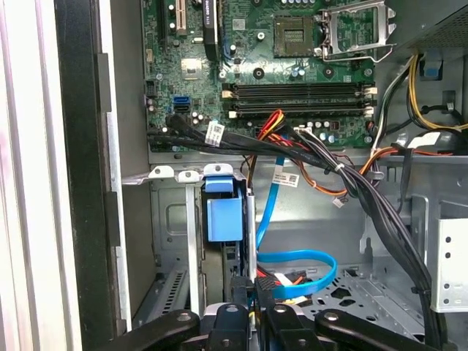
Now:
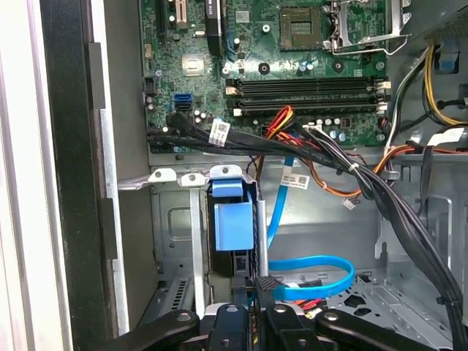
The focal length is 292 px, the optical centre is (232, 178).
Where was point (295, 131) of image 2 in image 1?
[286, 133]
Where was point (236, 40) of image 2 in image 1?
[232, 47]
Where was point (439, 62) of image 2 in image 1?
[423, 69]
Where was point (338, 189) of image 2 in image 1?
[327, 187]
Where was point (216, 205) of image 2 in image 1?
[209, 200]
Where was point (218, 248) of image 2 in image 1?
[210, 239]
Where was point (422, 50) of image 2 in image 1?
[407, 58]
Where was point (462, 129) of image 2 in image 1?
[439, 133]
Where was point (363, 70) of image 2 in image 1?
[351, 76]
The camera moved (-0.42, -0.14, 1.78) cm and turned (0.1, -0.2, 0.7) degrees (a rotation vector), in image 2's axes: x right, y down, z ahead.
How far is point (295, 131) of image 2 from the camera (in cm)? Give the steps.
Same point in image 1: (286, 133)
Lens distortion: small
Corrected for the turn = (286, 133) rotated by (-0.1, 0.2, -0.7) degrees = (286, 133)
Parallax in x = 286 - 295 = -9 px, too small to triangulate
Depth by eye ≈ 25.6 cm
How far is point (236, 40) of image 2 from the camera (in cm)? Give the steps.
Same point in image 1: (232, 47)
Lens distortion: small
Corrected for the turn = (232, 47) rotated by (-0.1, 0.2, -0.7) degrees = (231, 48)
Parallax in y = 48 - 40 = 8 px, too small to triangulate
Depth by eye ≈ 27.6 cm
